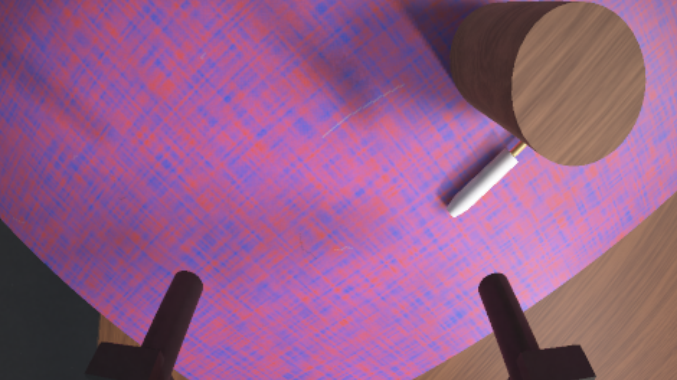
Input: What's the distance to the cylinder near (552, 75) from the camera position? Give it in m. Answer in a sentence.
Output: Relative to the camera, the cylinder near (552, 75) sits at a depth of 0.102 meters.
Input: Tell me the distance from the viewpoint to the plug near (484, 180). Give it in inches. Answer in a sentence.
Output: In camera coordinates, the plug near (484, 180) has a depth of 6.9 inches.
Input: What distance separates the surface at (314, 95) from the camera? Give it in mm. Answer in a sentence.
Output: From the lens, the surface at (314, 95) is about 167 millimeters away.
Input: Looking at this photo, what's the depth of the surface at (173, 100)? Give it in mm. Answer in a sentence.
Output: In camera coordinates, the surface at (173, 100) has a depth of 165 millimeters.
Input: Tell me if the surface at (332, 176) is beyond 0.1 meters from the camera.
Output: Yes
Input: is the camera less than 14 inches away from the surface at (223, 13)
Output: Yes
